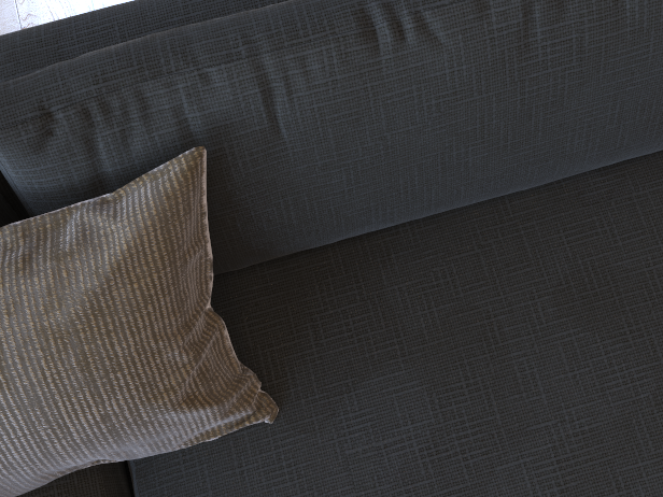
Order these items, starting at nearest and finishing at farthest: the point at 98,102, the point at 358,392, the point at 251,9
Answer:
1. the point at 98,102
2. the point at 251,9
3. the point at 358,392

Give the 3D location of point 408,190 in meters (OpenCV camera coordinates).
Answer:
(0.09, -0.07, 1.17)

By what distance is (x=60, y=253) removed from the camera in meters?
1.00

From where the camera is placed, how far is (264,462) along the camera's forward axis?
1.19m

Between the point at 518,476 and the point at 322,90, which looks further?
the point at 518,476

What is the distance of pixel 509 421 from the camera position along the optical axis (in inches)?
46.5

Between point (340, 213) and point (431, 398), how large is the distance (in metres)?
0.26

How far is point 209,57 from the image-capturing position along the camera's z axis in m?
1.01

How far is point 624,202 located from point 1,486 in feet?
2.82

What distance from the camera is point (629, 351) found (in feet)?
3.94

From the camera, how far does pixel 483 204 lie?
1279 millimetres

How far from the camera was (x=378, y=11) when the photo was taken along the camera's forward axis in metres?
1.01

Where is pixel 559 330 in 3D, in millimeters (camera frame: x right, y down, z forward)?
(291, 105, 1214)

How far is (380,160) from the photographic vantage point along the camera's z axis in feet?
3.64

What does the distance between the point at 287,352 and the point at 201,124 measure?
344 millimetres

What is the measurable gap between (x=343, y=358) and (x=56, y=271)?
0.39 m

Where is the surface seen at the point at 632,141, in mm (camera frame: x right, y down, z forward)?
(380, -135, 1201)

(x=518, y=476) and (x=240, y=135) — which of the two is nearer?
(x=240, y=135)

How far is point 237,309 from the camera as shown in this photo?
1254mm

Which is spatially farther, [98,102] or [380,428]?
[380,428]

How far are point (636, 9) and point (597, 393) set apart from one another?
47 cm

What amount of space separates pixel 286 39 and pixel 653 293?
0.58 m

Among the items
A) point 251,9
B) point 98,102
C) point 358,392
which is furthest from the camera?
point 358,392
